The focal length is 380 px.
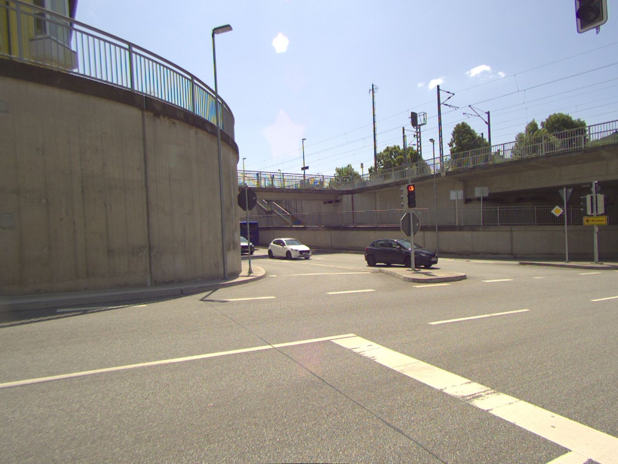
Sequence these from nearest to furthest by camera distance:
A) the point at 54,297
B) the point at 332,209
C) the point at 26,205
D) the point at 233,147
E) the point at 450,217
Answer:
the point at 54,297
the point at 26,205
the point at 233,147
the point at 450,217
the point at 332,209

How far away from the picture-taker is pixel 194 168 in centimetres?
1217

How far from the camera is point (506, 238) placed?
26.8 meters

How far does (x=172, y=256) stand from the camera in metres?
11.0

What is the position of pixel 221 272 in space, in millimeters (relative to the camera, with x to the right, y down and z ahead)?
(-3110, 1375, 13456)

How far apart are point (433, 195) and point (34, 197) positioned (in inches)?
1148

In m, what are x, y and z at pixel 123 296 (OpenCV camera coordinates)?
(-4.11, 1.37, 8.45)

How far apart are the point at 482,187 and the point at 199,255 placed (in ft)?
73.1

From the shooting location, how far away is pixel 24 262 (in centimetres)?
798

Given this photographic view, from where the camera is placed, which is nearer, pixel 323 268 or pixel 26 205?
pixel 26 205

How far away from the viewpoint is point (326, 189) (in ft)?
119

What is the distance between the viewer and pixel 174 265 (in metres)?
11.1

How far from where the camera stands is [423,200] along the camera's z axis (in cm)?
3300

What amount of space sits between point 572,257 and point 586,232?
566 cm

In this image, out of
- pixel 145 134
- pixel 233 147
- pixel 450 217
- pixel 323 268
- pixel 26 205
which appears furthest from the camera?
pixel 450 217

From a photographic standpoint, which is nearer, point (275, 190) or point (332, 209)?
point (275, 190)

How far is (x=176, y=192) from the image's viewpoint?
11.3 m

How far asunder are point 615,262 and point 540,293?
7.83 meters

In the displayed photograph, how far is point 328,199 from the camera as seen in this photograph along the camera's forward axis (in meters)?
40.5

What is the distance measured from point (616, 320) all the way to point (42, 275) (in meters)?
11.3

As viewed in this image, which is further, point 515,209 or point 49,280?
point 515,209

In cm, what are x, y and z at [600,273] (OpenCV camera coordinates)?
(1110, 152, 1445)

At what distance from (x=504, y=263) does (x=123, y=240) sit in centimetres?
1728
